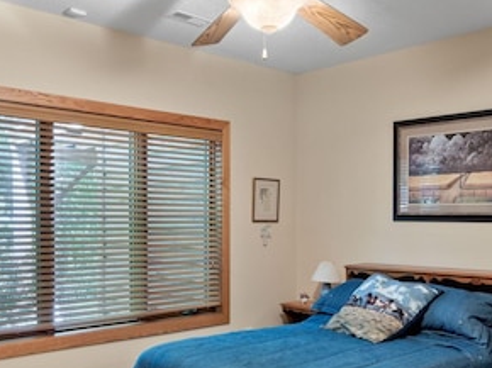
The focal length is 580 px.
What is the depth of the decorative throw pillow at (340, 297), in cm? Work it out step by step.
Endpoints: (353, 277), (318, 314)
Real span ≈ 35.1 cm
Span in pixels = √((353 - 318)² + (314 - 277)²) = 51 px
Distance from the camera = focal length × real span / span in pixels = 580 × 35.1 / 51 = 399.2 cm
